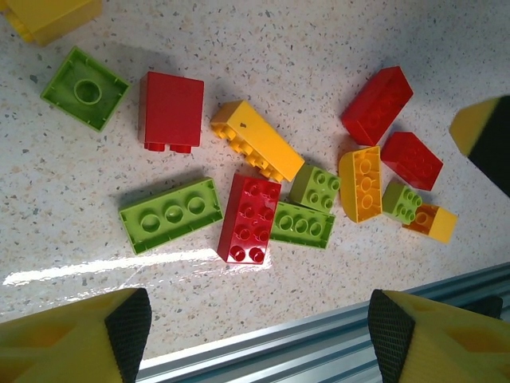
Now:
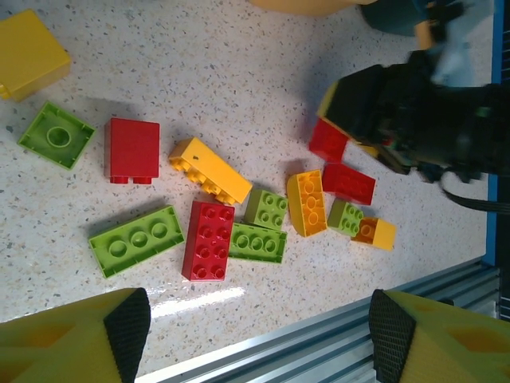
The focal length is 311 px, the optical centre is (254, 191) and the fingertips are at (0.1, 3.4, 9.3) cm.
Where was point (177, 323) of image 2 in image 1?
[209, 303]
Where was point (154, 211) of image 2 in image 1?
[192, 183]
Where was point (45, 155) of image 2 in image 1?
[71, 112]
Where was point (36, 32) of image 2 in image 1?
out of view
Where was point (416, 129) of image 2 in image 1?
out of view
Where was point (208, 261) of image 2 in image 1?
[247, 242]
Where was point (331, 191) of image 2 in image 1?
[392, 167]
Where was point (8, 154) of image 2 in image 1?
[32, 108]
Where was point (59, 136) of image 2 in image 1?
[88, 91]
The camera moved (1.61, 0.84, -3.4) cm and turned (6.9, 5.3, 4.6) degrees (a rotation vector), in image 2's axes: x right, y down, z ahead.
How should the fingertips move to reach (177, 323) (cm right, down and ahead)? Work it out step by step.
Match in image 1: (209, 303)
Lens distortion: small
Without the rotation = (209, 303) rotated by (-6.9, -5.3, -4.6) degrees = (187, 355)
Parallax in y = 355 - 323 = 32 px
Pixels from centre = 355 - 191 = 164 px
Depth = (focal length · move down - pixels from centre · move ahead) / parallax = (311 · 0.84 - 164 · (-3.4)) / 32 = (261.24 - (-557.6)) / 32 = 818.84 / 32 = 25.6 cm
Right of the camera = (x - centre x) · depth / focal length = (177 - 254) · 25.6 / 311 = -6.3 cm
Down from the camera = (y - centre y) · depth / focal length = (323 - 191) · 25.6 / 311 = 10.9 cm
From the fingertips = (right, down, depth) - fingertips = (-6.3, 10.9, 25.6) - (0.1, 3.4, 9.3) = (-6.4, 7.5, 16.3) cm
Between the fingers? no
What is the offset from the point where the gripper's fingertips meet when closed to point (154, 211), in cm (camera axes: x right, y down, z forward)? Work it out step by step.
Match in image 1: (192, 183)
Lens distortion: small
Without the rotation = (192, 183) rotated by (-6.9, -5.3, -4.6) degrees = (162, 227)
Parallax in y = 227 - 211 = 16 px
Pixels from centre = 227 - 191 = 36 px
Depth = (focal length · move down - pixels from centre · move ahead) / parallax = (311 · 0.84 - 36 · (-3.4)) / 16 = (261.24 - (-122.4)) / 16 = 383.64 / 16 = 24.0 cm
Right of the camera = (x - centre x) · depth / focal length = (154 - 254) · 24.0 / 311 = -7.7 cm
Down from the camera = (y - centre y) · depth / focal length = (211 - 191) · 24.0 / 311 = 1.5 cm
From the fingertips = (right, down, depth) - fingertips = (-7.7, 1.5, 24.0) - (0.1, 3.4, 9.3) = (-7.8, -1.9, 14.7) cm
Between the fingers? no
